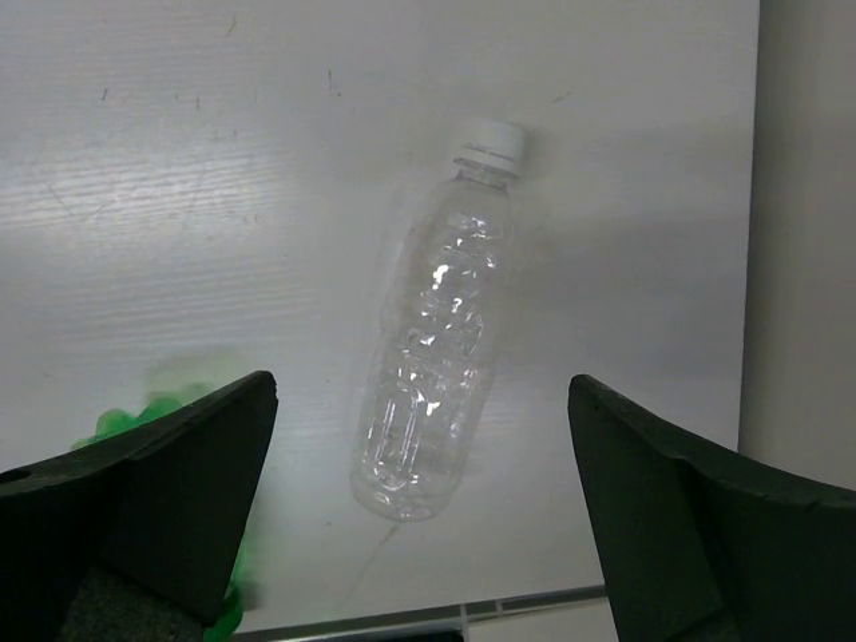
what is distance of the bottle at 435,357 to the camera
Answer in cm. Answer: Approximately 31.1 cm.
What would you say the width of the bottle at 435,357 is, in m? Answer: It measures about 0.068 m.
